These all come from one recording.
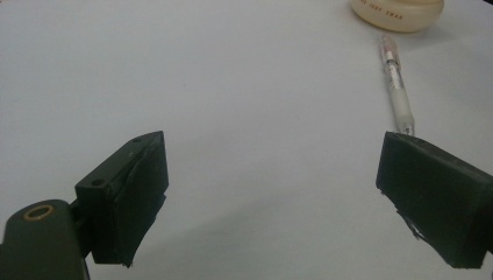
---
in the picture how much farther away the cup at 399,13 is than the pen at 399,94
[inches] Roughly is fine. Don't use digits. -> two inches
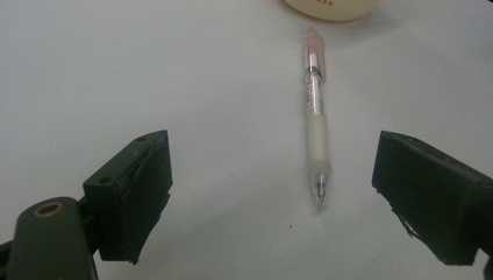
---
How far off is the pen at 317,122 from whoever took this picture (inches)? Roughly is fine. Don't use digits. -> six inches
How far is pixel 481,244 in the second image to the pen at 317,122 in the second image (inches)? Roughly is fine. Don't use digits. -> four inches
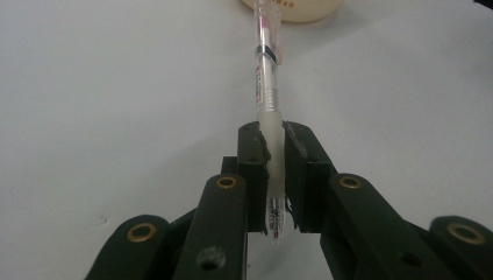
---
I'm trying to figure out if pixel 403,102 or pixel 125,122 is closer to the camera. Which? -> pixel 125,122
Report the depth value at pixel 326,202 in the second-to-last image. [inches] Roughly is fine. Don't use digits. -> five inches
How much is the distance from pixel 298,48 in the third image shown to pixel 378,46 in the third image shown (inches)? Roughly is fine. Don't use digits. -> three inches
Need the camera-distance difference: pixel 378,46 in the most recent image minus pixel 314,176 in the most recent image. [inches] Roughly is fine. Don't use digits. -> five inches
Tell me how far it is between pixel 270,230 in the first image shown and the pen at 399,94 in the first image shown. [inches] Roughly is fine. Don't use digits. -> six inches
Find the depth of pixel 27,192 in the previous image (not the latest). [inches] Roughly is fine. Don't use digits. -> five inches
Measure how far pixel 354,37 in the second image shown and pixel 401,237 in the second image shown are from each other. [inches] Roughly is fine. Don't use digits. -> seven inches
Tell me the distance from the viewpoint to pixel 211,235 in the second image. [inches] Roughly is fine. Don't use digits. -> five inches
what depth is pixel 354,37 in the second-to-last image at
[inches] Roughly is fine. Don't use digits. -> nine inches
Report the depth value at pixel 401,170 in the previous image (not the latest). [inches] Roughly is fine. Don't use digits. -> three inches
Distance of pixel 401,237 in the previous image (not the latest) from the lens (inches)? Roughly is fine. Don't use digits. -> five inches
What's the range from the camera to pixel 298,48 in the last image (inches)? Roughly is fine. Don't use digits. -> eight inches
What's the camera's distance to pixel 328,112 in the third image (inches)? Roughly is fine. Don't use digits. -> six inches
